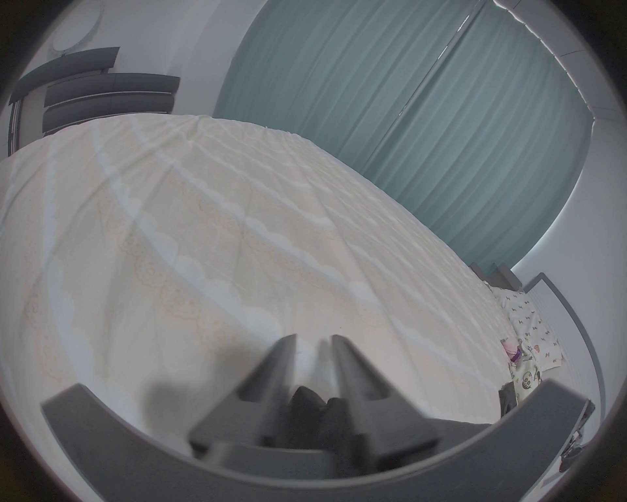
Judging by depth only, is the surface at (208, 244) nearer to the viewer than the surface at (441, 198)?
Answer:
yes
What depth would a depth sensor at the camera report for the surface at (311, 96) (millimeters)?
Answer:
1048 millimetres
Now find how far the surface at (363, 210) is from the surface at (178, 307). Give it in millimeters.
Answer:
363 millimetres
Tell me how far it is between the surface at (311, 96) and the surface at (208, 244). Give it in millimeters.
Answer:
1530 millimetres
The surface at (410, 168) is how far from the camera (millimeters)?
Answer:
1054 millimetres
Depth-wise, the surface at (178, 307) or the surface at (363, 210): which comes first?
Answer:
the surface at (178, 307)
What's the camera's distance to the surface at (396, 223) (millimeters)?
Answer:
461 millimetres
